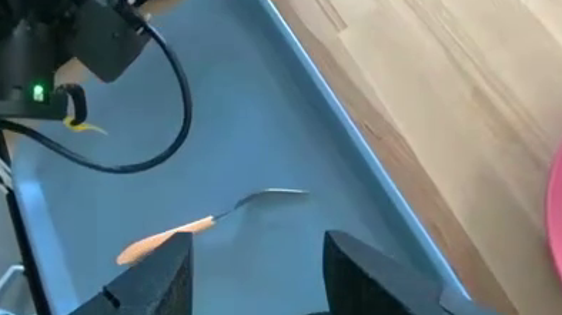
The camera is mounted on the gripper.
camera range to point (34,204) (millimetres)	505
camera range to point (472,12) (millimetres)	420
camera range to point (164,133) (millimetres)	480
camera range to point (137,275) (millimetres)	76
camera range to point (448,133) (millimetres)	403
camera range to point (46,161) (millimetres)	521
estimated depth of point (62,99) (millimetres)	304
